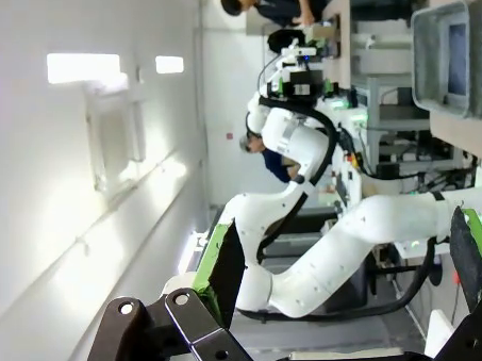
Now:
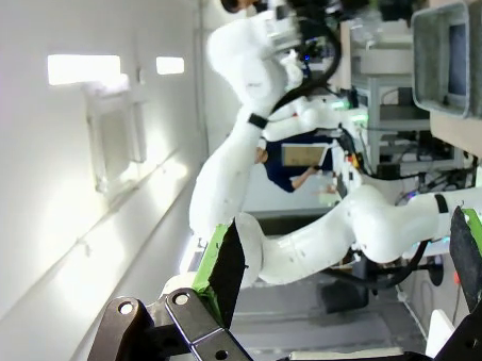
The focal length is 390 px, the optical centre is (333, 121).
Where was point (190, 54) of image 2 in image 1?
[190, 54]
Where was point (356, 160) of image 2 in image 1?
[356, 159]
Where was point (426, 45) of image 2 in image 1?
[425, 44]
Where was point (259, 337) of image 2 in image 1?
[258, 336]
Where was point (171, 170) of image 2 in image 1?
[171, 169]
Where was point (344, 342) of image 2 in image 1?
[342, 342]
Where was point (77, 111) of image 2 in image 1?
[76, 110]
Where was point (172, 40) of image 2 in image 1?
[172, 40]
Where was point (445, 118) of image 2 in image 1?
[444, 118]
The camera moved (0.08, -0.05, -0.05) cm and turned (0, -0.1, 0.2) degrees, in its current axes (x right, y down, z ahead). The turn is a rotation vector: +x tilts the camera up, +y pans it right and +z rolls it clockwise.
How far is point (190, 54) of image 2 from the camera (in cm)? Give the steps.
In image 1: (190, 54)
Lens distortion: too large to triangulate
Depth: about 499.8 cm
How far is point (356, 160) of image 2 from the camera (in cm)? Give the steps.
In image 1: (356, 159)
Lens distortion: small
With the camera's turn undone = (356, 159) rotated by (0, 0.1, -0.2) degrees = (357, 159)
Disparity in x = 357 - 356 = 1 px, too small to triangulate
Depth: about 254.2 cm
